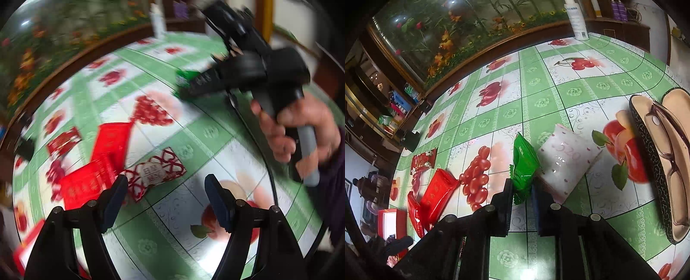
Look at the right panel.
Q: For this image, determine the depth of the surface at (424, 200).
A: around 16.1 cm
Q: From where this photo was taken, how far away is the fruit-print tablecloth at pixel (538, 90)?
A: around 20.3 cm
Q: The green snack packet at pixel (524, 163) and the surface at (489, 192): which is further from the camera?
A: the surface at (489, 192)
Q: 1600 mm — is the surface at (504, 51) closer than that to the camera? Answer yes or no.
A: yes
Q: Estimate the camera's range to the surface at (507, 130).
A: around 18.4 cm
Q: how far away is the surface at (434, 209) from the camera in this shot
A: around 14.8 cm
